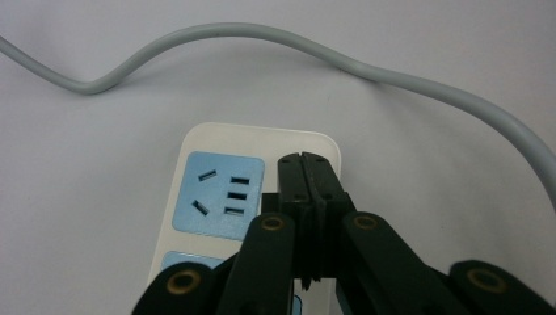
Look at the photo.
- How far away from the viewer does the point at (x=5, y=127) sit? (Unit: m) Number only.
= 0.180
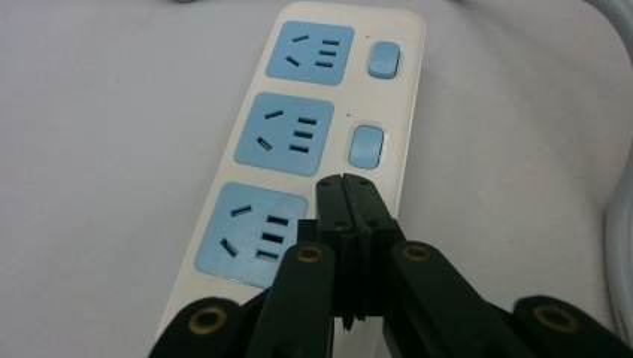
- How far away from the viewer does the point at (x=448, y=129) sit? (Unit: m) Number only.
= 0.158
